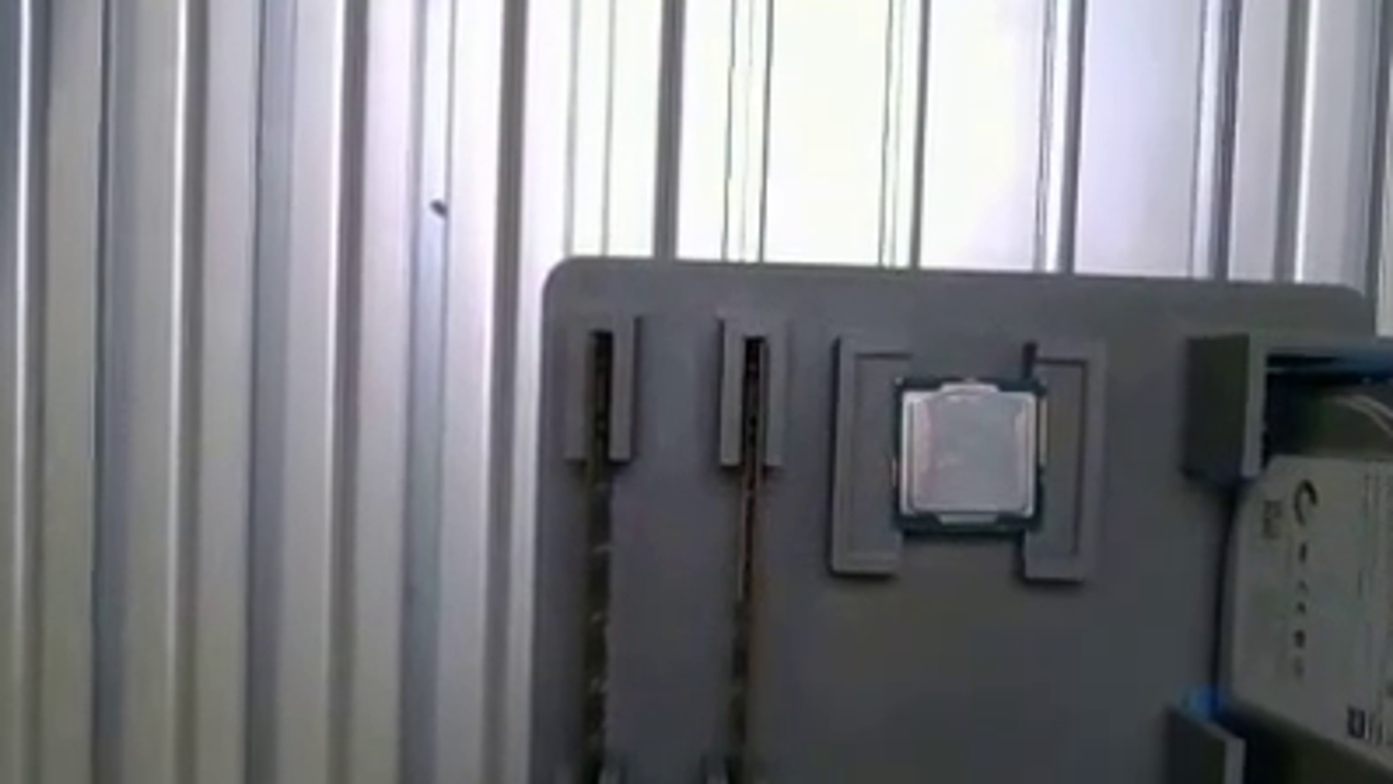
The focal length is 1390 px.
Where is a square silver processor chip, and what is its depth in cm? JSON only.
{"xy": [974, 439], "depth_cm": 33.3}
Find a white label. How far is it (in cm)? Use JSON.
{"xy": [1384, 579], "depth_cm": 26.8}
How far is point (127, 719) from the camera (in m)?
0.351
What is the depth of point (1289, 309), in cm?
34.5
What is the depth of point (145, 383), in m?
0.347
